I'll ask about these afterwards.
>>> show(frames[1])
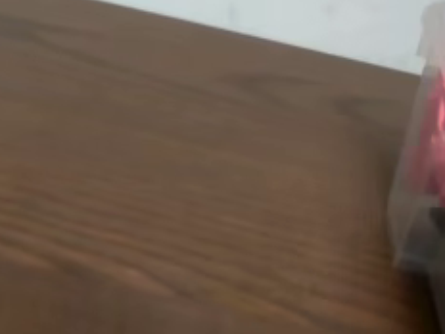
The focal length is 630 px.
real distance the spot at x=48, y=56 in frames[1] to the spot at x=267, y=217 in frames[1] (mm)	237
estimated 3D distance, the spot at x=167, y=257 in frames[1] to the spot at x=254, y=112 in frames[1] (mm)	183
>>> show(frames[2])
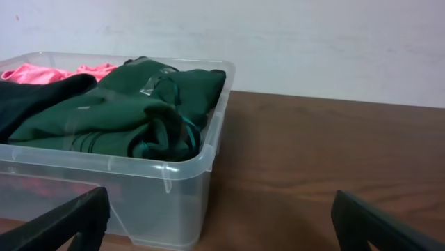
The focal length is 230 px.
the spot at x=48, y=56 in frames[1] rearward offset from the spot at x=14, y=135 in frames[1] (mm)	94
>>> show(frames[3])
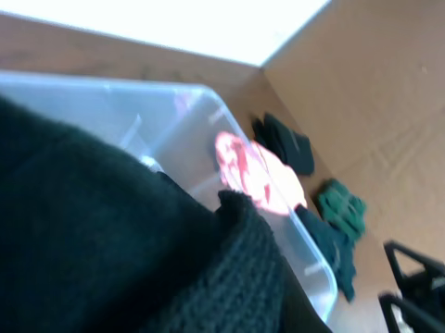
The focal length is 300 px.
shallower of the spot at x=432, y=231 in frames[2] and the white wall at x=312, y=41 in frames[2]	spot at x=432, y=231 in frames[2]
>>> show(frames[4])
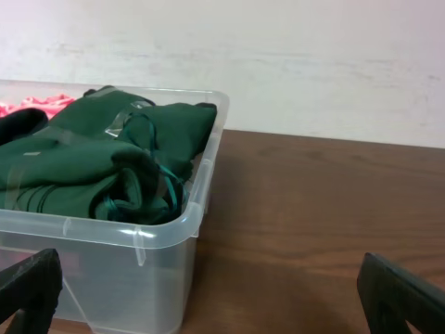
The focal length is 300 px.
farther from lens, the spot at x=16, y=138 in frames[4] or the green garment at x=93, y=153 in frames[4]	spot at x=16, y=138 in frames[4]
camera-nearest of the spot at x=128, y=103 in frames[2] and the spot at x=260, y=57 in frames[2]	spot at x=128, y=103 in frames[2]
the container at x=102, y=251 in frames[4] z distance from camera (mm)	175
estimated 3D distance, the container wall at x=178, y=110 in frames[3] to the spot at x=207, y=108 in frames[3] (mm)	38
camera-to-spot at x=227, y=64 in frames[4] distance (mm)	562
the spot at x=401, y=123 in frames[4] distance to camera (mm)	577
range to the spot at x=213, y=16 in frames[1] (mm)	610
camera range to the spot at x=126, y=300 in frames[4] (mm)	208
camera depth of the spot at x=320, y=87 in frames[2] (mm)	576
